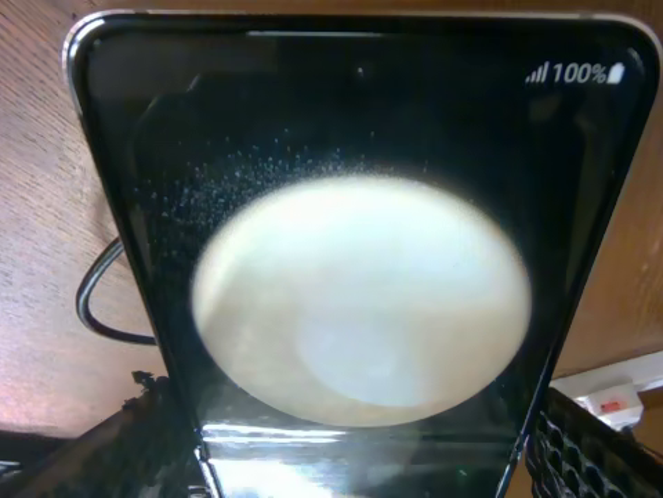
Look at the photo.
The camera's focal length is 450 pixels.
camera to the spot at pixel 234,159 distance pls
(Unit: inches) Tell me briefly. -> Depth: 2.5 inches.
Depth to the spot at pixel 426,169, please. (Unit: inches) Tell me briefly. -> 2.4 inches from the camera.
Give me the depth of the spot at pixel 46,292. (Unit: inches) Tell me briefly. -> Around 8.6 inches.
